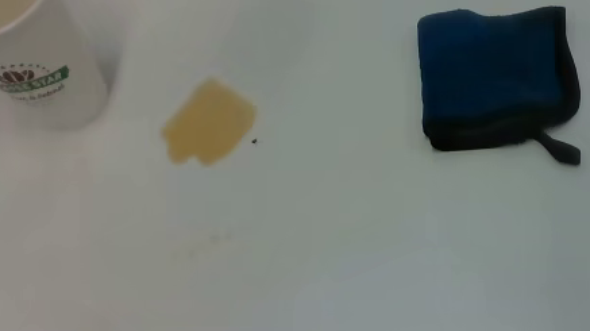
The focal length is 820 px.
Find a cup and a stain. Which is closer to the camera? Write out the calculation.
Cup: at (45, 69), depth ≈ 55.0 cm
Stain: at (216, 116), depth ≈ 60.6 cm
Compare the depths: 55.0 < 60.6
Closer to the camera: cup
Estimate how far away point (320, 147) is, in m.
0.580
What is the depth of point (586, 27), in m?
0.609
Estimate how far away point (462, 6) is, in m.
0.636
